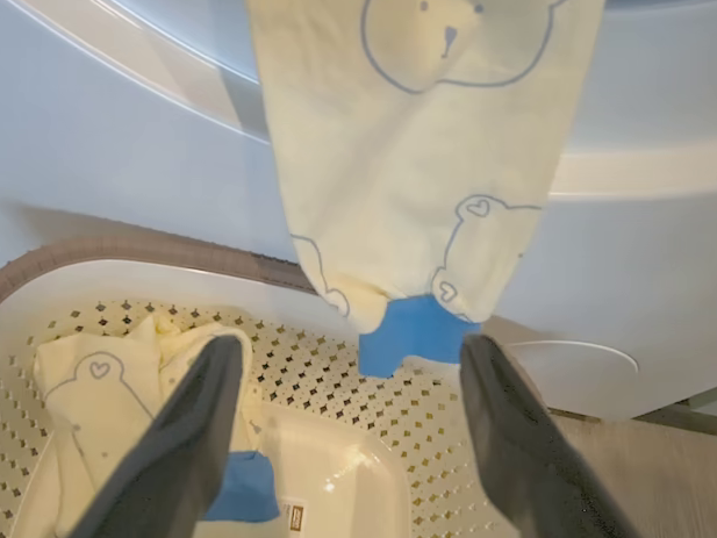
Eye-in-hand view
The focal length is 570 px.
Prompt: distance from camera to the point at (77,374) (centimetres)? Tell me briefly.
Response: Looking through the camera, the point at (77,374) is about 29.2 centimetres away.

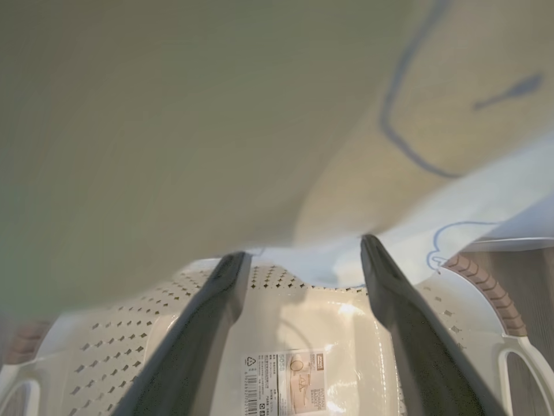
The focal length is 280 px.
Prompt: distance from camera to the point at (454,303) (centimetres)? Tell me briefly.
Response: Looking through the camera, the point at (454,303) is about 17.8 centimetres away.

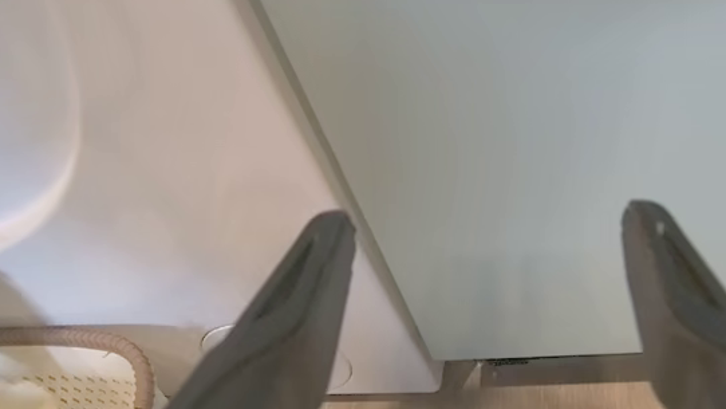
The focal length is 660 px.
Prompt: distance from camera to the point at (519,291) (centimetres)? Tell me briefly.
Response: Looking through the camera, the point at (519,291) is about 39.4 centimetres away.

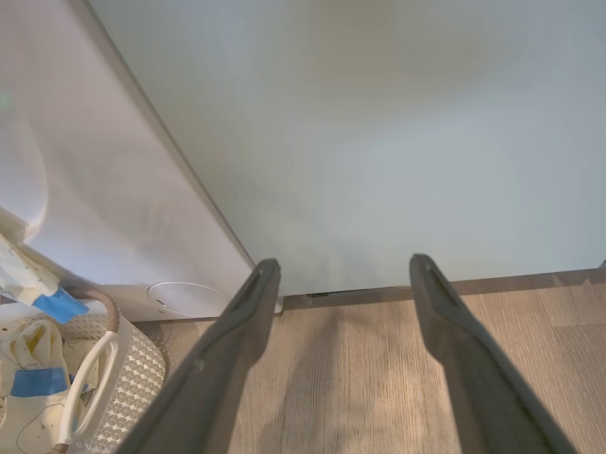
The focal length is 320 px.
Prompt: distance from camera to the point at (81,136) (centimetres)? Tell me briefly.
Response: Looking through the camera, the point at (81,136) is about 24.9 centimetres away.

